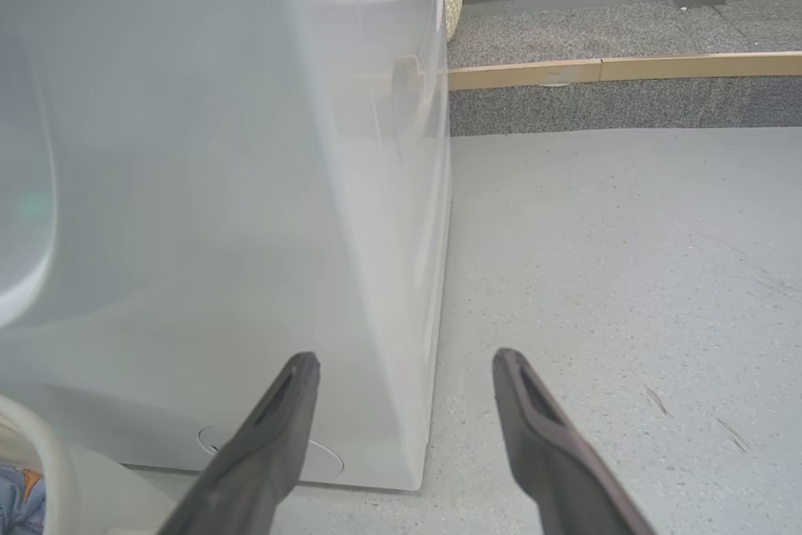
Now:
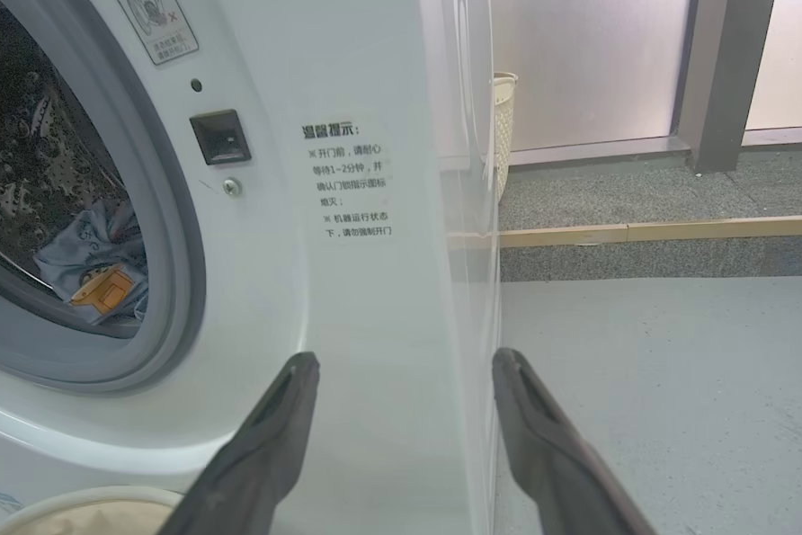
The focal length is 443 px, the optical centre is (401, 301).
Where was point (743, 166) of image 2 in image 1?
[733, 0]
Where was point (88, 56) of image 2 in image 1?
out of view
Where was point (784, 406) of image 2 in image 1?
[759, 261]
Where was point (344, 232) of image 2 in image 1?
out of view
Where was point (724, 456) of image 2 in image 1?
[692, 314]
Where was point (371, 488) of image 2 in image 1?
[236, 343]
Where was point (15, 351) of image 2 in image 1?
out of view
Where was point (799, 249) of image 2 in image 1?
[788, 93]
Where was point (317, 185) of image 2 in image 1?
out of view
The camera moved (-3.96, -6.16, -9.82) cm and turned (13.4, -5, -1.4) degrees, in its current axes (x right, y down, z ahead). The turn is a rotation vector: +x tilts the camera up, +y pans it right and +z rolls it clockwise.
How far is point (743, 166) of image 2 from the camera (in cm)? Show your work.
In image 1: (733, 0)
Lens distortion: too large to triangulate
Depth ≈ 90.8 cm
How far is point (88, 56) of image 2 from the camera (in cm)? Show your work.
In image 1: out of view, so can't triangulate
Depth ≈ 18.0 cm
